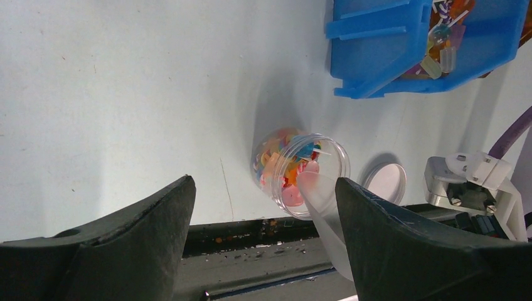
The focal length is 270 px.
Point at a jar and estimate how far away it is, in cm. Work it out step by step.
Position in the image: (294, 152)
Edge pixels: (270, 197), (325, 136)
Size in pixels = sqrt((325 - 270)^2 + (197 - 136)^2) = 82 px
True size ≈ 7.7 cm
Distance from the camera = focal length * true size / size in pixels = 270 * 7.7 / 82 = 25.4 cm
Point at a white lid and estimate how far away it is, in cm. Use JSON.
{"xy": [384, 182], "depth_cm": 40.0}
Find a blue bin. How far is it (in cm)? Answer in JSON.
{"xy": [377, 29], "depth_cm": 22.2}
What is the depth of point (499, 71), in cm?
46.9
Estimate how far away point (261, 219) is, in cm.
31.6
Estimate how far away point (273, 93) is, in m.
0.279
